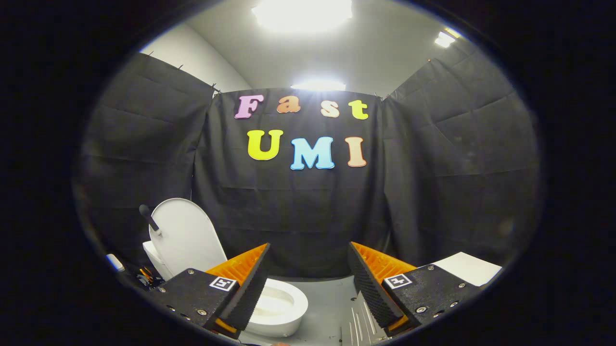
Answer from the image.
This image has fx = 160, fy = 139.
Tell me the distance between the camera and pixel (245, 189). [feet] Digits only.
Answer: 4.1
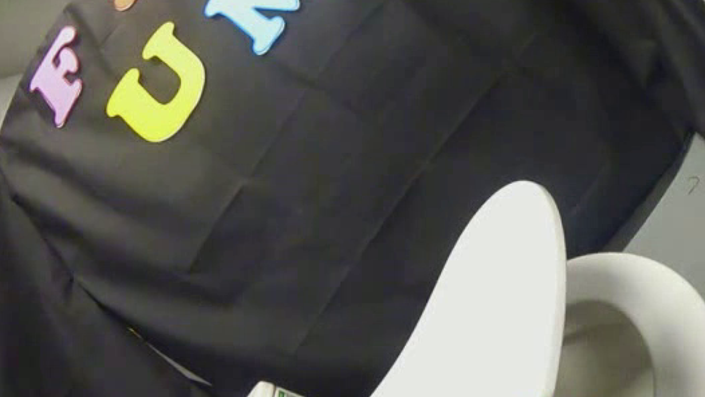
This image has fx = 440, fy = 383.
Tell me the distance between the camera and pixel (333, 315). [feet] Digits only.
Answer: 3.8
